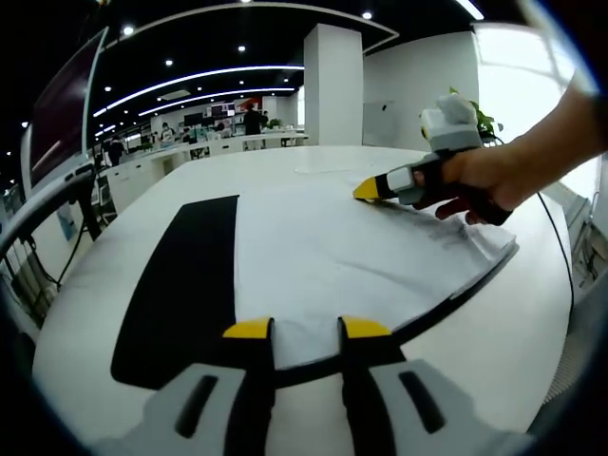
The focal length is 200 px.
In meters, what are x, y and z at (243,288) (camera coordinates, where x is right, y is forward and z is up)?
(-0.050, 0.149, -0.048)

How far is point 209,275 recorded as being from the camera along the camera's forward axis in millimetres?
163

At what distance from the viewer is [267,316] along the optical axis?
0.125 meters

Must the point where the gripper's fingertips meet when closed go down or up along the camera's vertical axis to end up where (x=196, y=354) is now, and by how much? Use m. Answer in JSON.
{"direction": "down", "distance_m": 0.023}

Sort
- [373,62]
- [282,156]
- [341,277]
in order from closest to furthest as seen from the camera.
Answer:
[341,277] → [282,156] → [373,62]

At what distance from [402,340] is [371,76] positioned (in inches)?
168.01

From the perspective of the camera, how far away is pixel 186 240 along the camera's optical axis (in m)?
0.213

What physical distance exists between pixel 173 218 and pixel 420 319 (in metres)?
0.348

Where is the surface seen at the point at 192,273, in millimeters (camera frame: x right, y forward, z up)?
(-108, 165, -43)

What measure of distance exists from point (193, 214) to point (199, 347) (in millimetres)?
234

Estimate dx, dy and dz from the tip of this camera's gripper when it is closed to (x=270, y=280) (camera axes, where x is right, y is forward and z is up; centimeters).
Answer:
(-3.3, 4.1, 1.6)

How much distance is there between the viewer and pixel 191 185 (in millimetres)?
435

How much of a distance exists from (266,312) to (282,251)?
2.84 inches

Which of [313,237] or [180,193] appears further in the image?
[180,193]

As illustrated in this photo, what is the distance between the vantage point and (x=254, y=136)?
2.524m

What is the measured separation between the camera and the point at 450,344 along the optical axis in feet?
0.305

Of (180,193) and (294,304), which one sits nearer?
(294,304)

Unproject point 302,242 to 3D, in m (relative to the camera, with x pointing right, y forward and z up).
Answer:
(-0.004, 0.201, -0.015)

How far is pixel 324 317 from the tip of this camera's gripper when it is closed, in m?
0.012

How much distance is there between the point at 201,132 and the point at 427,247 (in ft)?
18.769

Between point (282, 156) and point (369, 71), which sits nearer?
point (282, 156)

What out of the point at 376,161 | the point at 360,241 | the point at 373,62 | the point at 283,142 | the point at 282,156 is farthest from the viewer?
the point at 283,142

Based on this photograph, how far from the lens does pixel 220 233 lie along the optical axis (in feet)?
0.748

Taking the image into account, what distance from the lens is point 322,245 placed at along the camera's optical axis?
195 mm

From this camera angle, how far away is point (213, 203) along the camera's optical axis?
317 millimetres

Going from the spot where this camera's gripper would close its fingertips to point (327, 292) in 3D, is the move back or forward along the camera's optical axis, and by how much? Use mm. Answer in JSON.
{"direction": "forward", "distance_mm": 28}

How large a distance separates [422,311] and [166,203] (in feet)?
1.458
